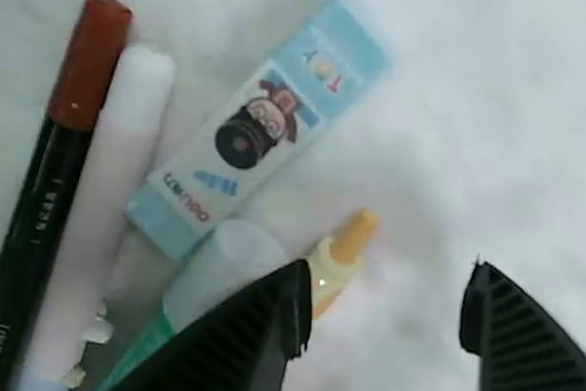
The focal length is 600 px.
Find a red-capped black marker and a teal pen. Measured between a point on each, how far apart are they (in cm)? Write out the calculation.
Red-capped black marker: at (38, 233), depth ≈ 14.4 cm
Teal pen: at (190, 287), depth ≈ 14.7 cm
Difference across the image ≈ 3.8 cm
Depth difference = 14.7 - 14.4 = 0.3 cm
Total distance = sqrt(difference across the image^2 + depth difference^2) = sqrt(3.8^2 + 0.3^2) = 3.8 cm
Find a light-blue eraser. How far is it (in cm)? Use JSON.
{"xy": [257, 126], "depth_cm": 13.7}
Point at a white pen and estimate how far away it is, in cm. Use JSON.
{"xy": [96, 206], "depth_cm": 14.2}
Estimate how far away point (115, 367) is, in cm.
16.2
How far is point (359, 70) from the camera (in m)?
0.133
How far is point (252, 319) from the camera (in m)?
0.116
